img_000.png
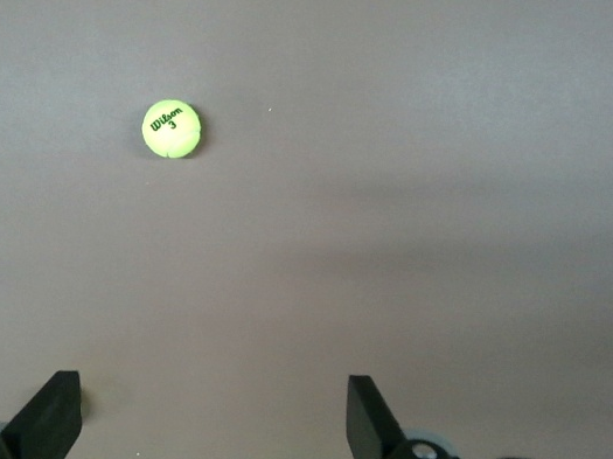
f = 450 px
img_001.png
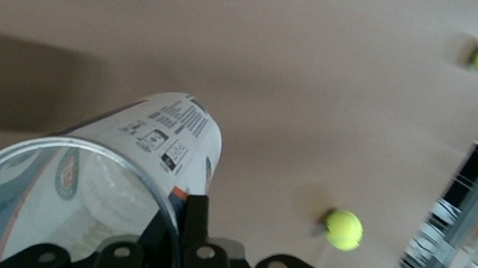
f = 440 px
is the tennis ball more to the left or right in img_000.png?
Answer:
left
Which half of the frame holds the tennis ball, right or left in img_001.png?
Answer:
right
